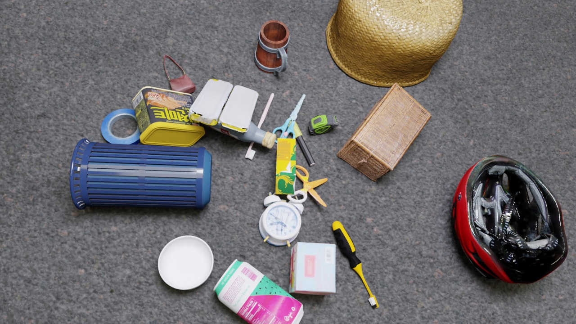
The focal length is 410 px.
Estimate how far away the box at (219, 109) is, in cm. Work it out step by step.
Edges: (196, 98), (252, 114)
Actual size across the view ≈ 13.0 cm
Size in pixels = √((252 − 196)² + (114 − 98)²) = 58 px
Depth = focal length × actual size / size in pixels = 410 × 13.0 / 58 = 91.9 cm
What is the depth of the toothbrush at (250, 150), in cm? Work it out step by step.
Edges: (274, 93), (247, 159)
Actual size across the view ≈ 16.6 cm
Size in pixels = √((274 − 247)² + (159 − 93)²) = 71 px
Depth = focal length × actual size / size in pixels = 410 × 16.6 / 71 = 95.9 cm
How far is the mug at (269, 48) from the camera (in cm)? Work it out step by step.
Edges: (274, 20), (269, 72)
Actual size across the view ≈ 12.7 cm
Size in pixels = √((274 − 269)² + (72 − 20)²) = 52 px
Depth = focal length × actual size / size in pixels = 410 × 12.7 / 52 = 100.1 cm
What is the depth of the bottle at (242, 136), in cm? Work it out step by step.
Edges: (218, 121), (274, 142)
Actual size across the view ≈ 13.2 cm
Size in pixels = √((274 − 218)² + (142 − 121)²) = 60 px
Depth = focal length × actual size / size in pixels = 410 × 13.2 / 60 = 90.2 cm
